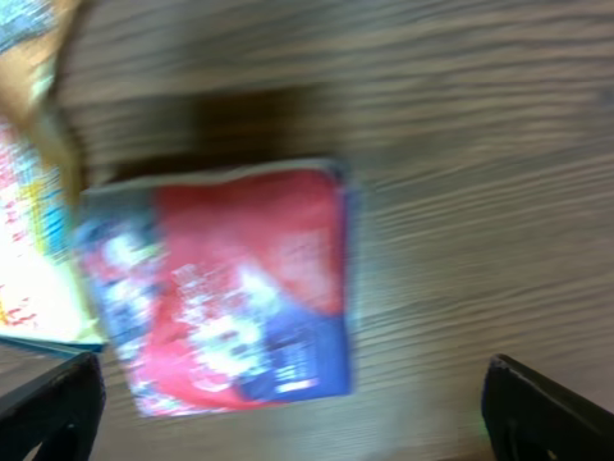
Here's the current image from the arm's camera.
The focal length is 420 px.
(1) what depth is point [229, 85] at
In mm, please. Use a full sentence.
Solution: Point [229, 85] lies at roughly 194mm from the camera.
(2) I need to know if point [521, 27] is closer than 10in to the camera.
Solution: yes
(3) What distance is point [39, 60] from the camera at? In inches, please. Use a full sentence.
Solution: Point [39, 60] sits 6.3in from the camera.
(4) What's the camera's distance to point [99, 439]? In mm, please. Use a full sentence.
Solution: In camera coordinates, point [99, 439] has a depth of 310mm.
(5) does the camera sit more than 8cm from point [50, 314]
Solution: yes
